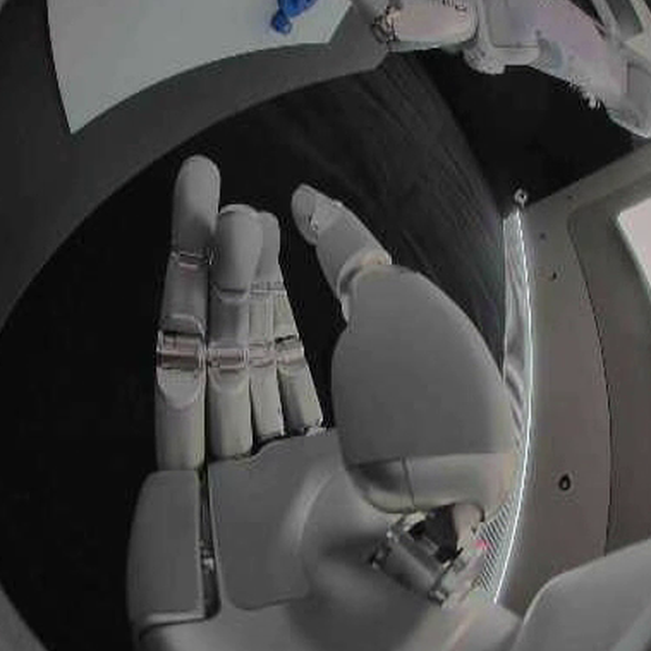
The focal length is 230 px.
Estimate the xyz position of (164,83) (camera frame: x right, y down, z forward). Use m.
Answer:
(-0.156, -0.180, 0.137)

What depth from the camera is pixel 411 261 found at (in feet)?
3.470

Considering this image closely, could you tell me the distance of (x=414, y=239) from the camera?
1.139 meters

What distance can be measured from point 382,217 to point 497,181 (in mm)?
2956

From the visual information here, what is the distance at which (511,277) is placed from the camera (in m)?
2.235

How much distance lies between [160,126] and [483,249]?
7.935 ft

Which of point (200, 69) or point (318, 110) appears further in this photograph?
point (318, 110)

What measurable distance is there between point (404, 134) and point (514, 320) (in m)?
1.887

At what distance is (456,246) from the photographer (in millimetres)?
1457

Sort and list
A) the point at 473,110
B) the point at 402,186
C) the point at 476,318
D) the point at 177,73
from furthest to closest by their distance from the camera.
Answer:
the point at 473,110
the point at 476,318
the point at 402,186
the point at 177,73

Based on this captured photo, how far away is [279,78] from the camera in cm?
28.5

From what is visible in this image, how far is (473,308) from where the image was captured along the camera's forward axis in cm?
147.5

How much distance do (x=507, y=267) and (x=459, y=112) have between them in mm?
1743

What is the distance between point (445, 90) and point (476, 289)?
229.3cm

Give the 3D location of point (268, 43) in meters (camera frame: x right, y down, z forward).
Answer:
(-0.072, -0.280, 0.197)

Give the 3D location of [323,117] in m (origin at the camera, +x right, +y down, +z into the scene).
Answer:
(-0.007, -0.754, 0.881)

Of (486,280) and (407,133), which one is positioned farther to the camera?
(486,280)

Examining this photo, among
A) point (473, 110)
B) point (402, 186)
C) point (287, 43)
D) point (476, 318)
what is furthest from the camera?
point (473, 110)

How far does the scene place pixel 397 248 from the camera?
1.038 metres

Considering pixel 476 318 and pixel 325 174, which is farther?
pixel 476 318

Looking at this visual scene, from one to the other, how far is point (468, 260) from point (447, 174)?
61.6 centimetres

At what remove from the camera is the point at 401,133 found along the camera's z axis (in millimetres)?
1263

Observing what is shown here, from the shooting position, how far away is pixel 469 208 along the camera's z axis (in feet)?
5.929
